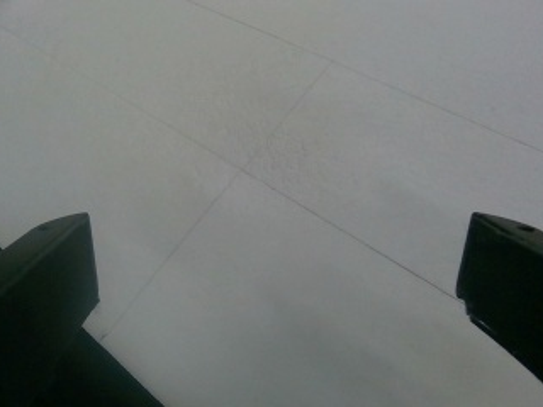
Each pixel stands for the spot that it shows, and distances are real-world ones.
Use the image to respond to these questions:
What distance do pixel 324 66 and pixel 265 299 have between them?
14.3 centimetres

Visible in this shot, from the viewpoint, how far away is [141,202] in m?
0.19

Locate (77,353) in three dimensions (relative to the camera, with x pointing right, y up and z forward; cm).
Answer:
(-8.8, -6.8, 16.0)

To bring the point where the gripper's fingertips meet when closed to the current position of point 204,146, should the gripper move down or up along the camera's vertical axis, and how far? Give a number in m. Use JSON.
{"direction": "up", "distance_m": 0.038}

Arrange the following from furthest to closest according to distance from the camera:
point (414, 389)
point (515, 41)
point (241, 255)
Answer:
point (515, 41), point (241, 255), point (414, 389)

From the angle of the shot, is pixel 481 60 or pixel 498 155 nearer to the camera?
pixel 498 155

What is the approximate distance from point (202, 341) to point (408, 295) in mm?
93

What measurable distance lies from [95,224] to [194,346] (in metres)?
0.08

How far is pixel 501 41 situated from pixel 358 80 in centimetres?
8.9

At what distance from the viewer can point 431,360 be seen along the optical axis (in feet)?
0.51

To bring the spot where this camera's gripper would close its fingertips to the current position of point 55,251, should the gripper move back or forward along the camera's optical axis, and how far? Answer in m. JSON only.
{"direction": "back", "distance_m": 0.040}

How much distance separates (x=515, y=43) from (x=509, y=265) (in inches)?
8.19

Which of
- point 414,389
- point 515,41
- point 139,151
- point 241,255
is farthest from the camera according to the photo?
point 515,41

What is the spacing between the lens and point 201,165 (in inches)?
7.88

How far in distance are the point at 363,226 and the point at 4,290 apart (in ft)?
0.50

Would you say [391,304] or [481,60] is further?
[481,60]

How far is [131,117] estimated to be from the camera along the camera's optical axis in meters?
0.22

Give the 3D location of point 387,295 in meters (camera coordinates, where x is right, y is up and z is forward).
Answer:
(0.051, -0.041, 0.168)

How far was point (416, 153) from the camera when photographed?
198 millimetres

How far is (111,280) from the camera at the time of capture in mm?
174

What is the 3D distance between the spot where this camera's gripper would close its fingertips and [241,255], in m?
0.07

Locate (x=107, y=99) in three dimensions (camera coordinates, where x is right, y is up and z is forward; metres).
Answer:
(-0.103, 0.066, 0.223)

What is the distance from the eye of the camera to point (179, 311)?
0.550 feet

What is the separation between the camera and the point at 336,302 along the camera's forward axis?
167 mm

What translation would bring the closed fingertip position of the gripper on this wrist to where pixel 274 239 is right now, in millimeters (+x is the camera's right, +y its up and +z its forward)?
(1, -11, 68)

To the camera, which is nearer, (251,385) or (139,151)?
(251,385)

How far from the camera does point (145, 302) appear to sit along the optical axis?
169mm
